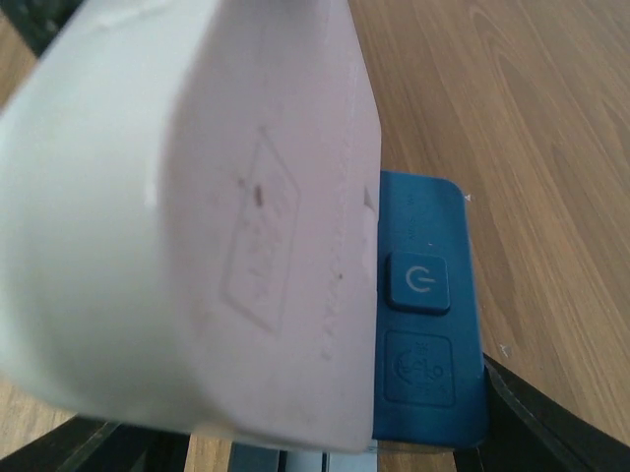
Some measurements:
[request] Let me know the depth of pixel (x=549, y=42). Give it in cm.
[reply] It's roughly 33.1 centimetres from the lens.
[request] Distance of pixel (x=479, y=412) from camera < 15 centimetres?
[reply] yes
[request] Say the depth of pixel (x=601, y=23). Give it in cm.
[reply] Approximately 37.0 centimetres.
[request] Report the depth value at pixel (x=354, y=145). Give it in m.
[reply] About 0.075 metres.
